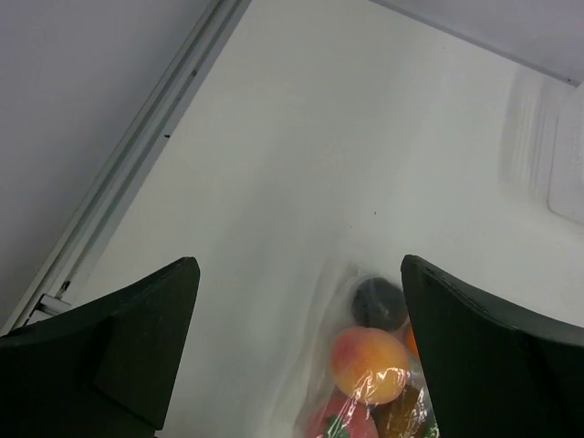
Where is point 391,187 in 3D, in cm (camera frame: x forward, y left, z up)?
(49.8, -13.2, 4.5)

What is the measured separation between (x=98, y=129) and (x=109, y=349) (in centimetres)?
43.7

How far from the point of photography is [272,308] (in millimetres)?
426

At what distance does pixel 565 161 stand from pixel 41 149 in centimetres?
70.4

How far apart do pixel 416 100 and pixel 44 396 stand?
22.92 inches

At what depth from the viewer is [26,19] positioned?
0.298 meters

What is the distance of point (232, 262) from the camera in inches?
17.22

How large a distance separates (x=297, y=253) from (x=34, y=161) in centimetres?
30.4

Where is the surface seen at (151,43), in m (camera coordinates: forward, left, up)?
(0.477, 0.196, 0.238)

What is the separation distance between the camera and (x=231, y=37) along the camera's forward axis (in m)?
0.543

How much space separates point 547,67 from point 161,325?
74.7cm

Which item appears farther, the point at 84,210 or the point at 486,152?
the point at 486,152

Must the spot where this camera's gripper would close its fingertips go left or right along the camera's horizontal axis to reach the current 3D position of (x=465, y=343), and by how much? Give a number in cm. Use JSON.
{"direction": "right", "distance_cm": 4.2}

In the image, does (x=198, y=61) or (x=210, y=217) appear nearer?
(x=210, y=217)

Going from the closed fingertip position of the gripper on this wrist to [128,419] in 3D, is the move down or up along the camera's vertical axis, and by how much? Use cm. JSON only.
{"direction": "down", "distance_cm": 3.2}

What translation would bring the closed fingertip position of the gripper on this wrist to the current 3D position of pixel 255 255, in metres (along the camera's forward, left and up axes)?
(0.295, 0.052, -0.025)

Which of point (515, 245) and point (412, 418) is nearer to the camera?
point (412, 418)

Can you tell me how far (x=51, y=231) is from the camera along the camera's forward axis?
1.403 feet

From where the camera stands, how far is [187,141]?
47.9 centimetres

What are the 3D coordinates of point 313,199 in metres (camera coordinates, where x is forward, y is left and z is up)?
(0.477, -0.022, 0.027)

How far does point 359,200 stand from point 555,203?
0.972 ft

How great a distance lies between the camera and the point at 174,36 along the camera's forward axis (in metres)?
0.524

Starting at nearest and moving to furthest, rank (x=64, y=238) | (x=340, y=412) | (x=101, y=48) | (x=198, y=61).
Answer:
(x=340, y=412)
(x=101, y=48)
(x=64, y=238)
(x=198, y=61)

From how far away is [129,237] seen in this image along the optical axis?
1.412ft

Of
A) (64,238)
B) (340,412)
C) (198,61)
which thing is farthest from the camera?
(198,61)

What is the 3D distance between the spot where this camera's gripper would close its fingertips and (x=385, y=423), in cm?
28.7

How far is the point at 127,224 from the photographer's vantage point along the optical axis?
17.14 inches
